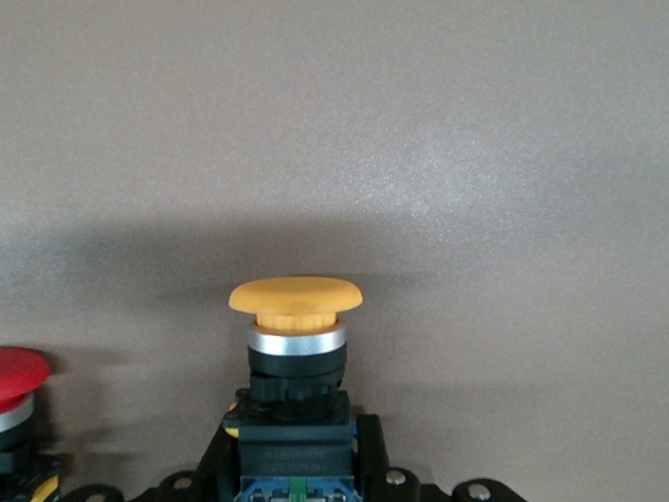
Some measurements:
how far away is the spot at pixel (621, 23) from the camera in this shot
Reply in plain English.
Approximately 16.2 cm.
what is distance of the spot at pixel (288, 456) to the camera
Reply in plain English.
13.2 cm, roughly.
Depth estimate for the spot at pixel (359, 98), please. Reply in plain English.
Roughly 16.1 cm.
What is the distance between the camera and the spot at pixel (98, 171)? Reply in plain English.
The depth is 15.9 cm.
depth from camera for the spot at pixel (359, 324)
Reply in plain English.
Estimated at 16.5 cm.
Estimate how far from the lens the spot at pixel (547, 103) is. Reply in plain English.
16.3 cm.
What's the z-distance of the spot at pixel (386, 288) from the camera? Reply in plain English.
Roughly 16.4 cm from the viewpoint.
